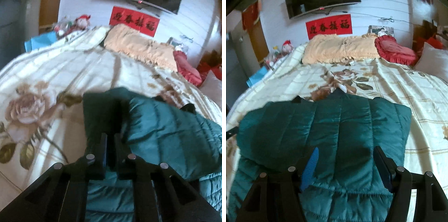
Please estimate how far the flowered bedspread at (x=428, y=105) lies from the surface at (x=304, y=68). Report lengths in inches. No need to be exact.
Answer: ~28 inches
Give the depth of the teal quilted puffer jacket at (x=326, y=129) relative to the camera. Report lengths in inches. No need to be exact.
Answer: The camera is 7 inches from the teal quilted puffer jacket at (x=326, y=129).
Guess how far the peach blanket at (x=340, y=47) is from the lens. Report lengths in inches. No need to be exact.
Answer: The camera is 30 inches from the peach blanket at (x=340, y=47).
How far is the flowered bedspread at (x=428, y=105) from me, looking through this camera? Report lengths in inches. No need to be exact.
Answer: 10 inches, roughly.
